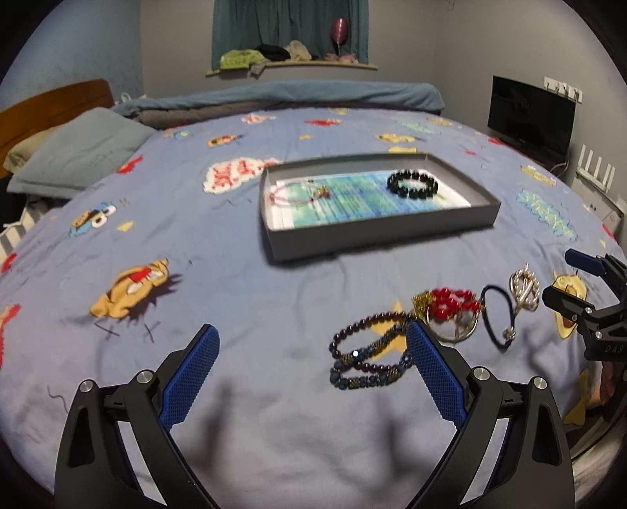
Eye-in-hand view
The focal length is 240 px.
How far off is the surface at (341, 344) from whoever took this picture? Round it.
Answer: 16 centimeters.
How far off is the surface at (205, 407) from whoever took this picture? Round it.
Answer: 13 centimeters.
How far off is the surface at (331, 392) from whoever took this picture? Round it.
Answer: 14 centimeters.
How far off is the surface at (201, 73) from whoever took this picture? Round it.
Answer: 155 centimeters.
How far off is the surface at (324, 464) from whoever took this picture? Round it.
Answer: 10 centimeters.
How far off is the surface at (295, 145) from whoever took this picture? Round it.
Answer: 53 centimeters.
